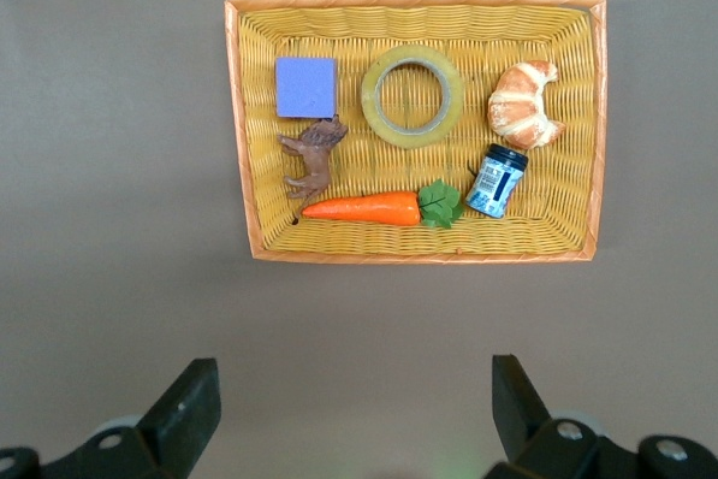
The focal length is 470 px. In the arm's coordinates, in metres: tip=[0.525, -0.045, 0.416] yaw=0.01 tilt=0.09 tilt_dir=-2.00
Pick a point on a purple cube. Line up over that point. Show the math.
Purple cube: at (306, 81)
Where the gripper would land: (388, 176)
Error right in the picture ~ -0.082 m
Error up in the picture ~ 0.111 m
Picture right, in the arm's axes = (cos(yaw), sin(yaw)) = (cos(0.01), sin(0.01)) = (1.000, 0.010)
Picture up, in the arm's axes = (-sin(yaw), cos(yaw)) = (-0.010, 1.000)
Move = error right * picture right + error up * picture up = -0.082 * (1.000, 0.010) + 0.111 * (-0.010, 1.000) = (-0.083, 0.110) m
Goal = tip + move = (0.525, -0.045) + (-0.083, 0.110) = (0.442, 0.065) m
Distance to move = sqrt((-0.083)**2 + 0.110**2) = 0.138 m
Lined up before moving (within 0.02 m)? 0.138 >= 0.02, so no
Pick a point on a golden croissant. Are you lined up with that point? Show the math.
Golden croissant: at (517, 111)
Where the gripper would land: (388, 176)
Error right in the picture ~ 0.143 m
Error up in the picture ~ 0.077 m
Picture right, in the arm's axes = (cos(yaw), sin(yaw)) = (cos(0.01), sin(0.01)) = (1.000, 0.010)
Picture up, in the arm's axes = (-sin(yaw), cos(yaw)) = (-0.010, 1.000)
Move = error right * picture right + error up * picture up = 0.143 * (1.000, 0.010) + 0.077 * (-0.010, 1.000) = (0.142, 0.078) m
Goal = tip + move = (0.525, -0.045) + (0.142, 0.078) = (0.667, 0.033) m
Distance to move = sqrt(0.142**2 + 0.078**2) = 0.162 m
Lined up (within 0.02 m)? 0.162 >= 0.02, so no
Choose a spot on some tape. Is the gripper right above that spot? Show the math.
Tape: at (426, 57)
Where the gripper would land: (388, 176)
Error right in the picture ~ 0.043 m
Error up in the picture ~ 0.135 m
Picture right, in the arm's axes = (cos(yaw), sin(yaw)) = (cos(0.01), sin(0.01)) = (1.000, 0.010)
Picture up, in the arm's axes = (-sin(yaw), cos(yaw)) = (-0.010, 1.000)
Move = error right * picture right + error up * picture up = 0.043 * (1.000, 0.010) + 0.135 * (-0.010, 1.000) = (0.042, 0.135) m
Goal = tip + move = (0.525, -0.045) + (0.042, 0.135) = (0.567, 0.090) m
Distance to move = sqrt(0.042**2 + 0.135**2) = 0.141 m
Lined up (within 0.02 m)? 0.141 >= 0.02, so no
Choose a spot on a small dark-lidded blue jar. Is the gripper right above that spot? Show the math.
Small dark-lidded blue jar: at (503, 167)
Where the gripper would land: (388, 176)
Error right in the picture ~ 0.130 m
Error up in the picture ~ 0.015 m
Picture right, in the arm's axes = (cos(yaw), sin(yaw)) = (cos(0.01), sin(0.01)) = (1.000, 0.010)
Picture up, in the arm's axes = (-sin(yaw), cos(yaw)) = (-0.010, 1.000)
Move = error right * picture right + error up * picture up = 0.130 * (1.000, 0.010) + 0.015 * (-0.010, 1.000) = (0.130, 0.016) m
Goal = tip + move = (0.525, -0.045) + (0.130, 0.016) = (0.655, -0.029) m
Distance to move = sqrt(0.130**2 + 0.016**2) = 0.131 m
Lined up (within 0.02 m)? 0.131 >= 0.02, so no
